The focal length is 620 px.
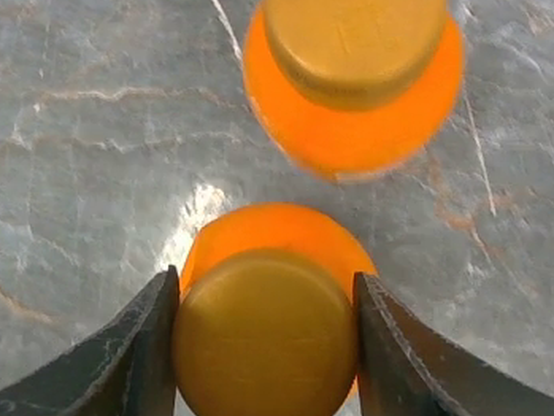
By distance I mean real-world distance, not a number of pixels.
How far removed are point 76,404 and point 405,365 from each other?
4.7cm

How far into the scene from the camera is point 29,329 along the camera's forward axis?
0.257 metres

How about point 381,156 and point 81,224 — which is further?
point 81,224

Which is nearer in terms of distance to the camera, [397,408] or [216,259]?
[397,408]

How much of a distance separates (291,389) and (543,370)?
0.489ft

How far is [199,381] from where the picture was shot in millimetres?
126

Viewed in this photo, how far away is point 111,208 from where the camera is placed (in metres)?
0.255

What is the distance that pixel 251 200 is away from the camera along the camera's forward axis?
24.9 cm

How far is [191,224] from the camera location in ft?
0.825

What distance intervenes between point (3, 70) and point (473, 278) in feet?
0.695

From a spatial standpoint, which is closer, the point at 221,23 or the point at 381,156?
the point at 381,156

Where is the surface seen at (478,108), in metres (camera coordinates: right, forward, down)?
(0.079, 0.242, -0.039)

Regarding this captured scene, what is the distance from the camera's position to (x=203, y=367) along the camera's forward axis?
4.97 inches

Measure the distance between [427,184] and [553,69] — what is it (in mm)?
66

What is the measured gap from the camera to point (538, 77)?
0.788 ft

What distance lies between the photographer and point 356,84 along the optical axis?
0.432 ft

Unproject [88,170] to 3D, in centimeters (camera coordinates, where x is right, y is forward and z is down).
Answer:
(-7.8, 25.7, -1.5)

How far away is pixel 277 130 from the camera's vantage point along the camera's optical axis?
0.177 metres

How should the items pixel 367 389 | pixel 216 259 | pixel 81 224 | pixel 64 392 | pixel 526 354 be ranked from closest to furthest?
pixel 64 392 < pixel 367 389 < pixel 216 259 < pixel 526 354 < pixel 81 224

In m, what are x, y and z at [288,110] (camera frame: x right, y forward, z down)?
(0.003, 0.163, -0.026)

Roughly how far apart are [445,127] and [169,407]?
0.539ft

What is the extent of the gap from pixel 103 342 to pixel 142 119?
167 millimetres

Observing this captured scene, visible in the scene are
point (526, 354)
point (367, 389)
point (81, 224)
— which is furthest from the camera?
point (81, 224)
